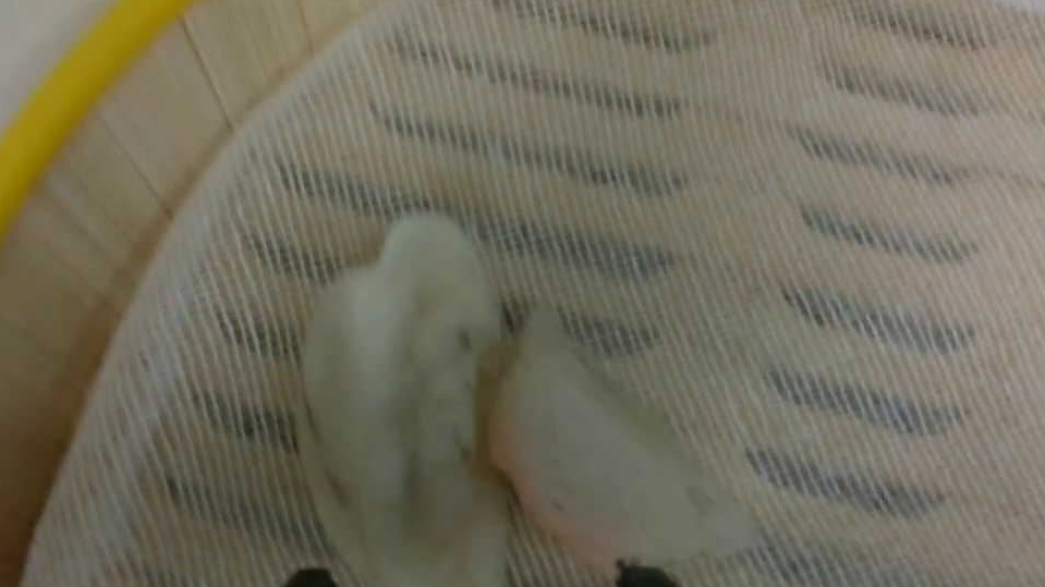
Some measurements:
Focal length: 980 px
How wide does the pinkish dumpling at 606,456 measure?
2.5 cm
How far off is the ribbed liner from whoever took this picture?
(A) 15.5 cm
(B) 21.8 cm
A
Report the longest visible dimension of the pinkish dumpling at 606,456.
(A) 6.3 cm
(B) 3.8 cm
(C) 17.2 cm
(D) 10.4 cm
B
How far does the camera sit from the pale dumpling at 411,425?
(A) 14.4 cm
(B) 2.3 cm
(C) 4.2 cm
(D) 7.8 cm
A
Depth estimate for the pinkish dumpling at 606,456, please.
(A) 14.4 cm
(B) 8.4 cm
A
